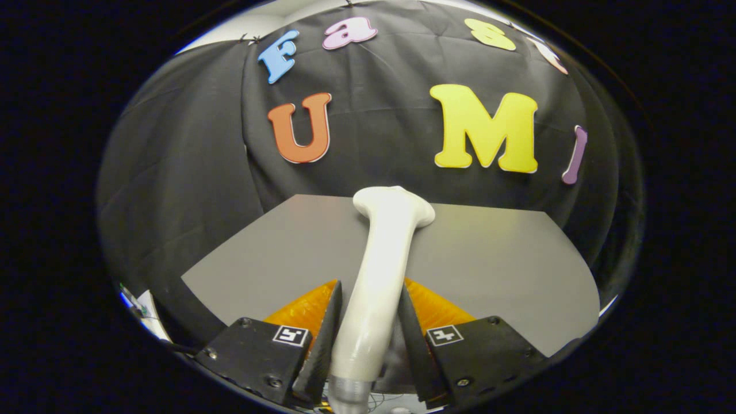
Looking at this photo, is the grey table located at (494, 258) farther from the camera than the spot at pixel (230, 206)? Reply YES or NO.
NO
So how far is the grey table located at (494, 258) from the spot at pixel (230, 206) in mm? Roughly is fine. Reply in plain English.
Around 812mm.
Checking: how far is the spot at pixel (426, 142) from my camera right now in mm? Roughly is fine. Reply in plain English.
Its depth is about 502mm.
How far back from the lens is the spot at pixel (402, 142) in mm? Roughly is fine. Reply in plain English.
The camera is 518mm from the spot at pixel (402, 142).
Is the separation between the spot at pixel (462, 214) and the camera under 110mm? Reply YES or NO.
NO
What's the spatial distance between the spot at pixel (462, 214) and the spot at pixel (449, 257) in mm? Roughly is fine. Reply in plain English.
108mm or so.
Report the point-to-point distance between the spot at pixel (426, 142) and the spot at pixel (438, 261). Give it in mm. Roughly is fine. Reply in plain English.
They're about 443mm apart.
